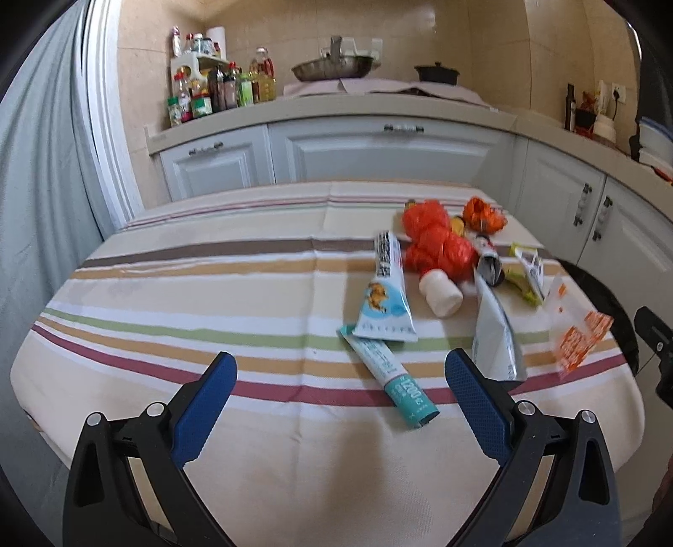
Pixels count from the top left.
[request] Pick the nearer of the white-blue tube seen at (387, 290) and the silver-white pouch seen at (496, 333).
A. the silver-white pouch
B. the white-blue tube
[reply] A
[request] Pick the nearer of the teal tube seen at (391, 375) and the small white bottle seen at (440, 293).
A. the small white bottle
B. the teal tube
[reply] B
[request] Pick the nearer of the crumpled red bag seen at (438, 244) and the orange wrapper seen at (484, 213).
A. the orange wrapper
B. the crumpled red bag
[reply] B
[request] Pick the nearer of the striped tablecloth seen at (168, 295) and the black pot seen at (438, 72).
A. the black pot
B. the striped tablecloth
[reply] B
[request] Pick the nearer of the surface at (234, 270) and the wok seen at (332, 67).
A. the wok seen at (332, 67)
B. the surface at (234, 270)
[reply] B
[request] Pick the nearer of the surface at (201, 455) and the surface at (342, 229).
A. the surface at (342, 229)
B. the surface at (201, 455)
[reply] B
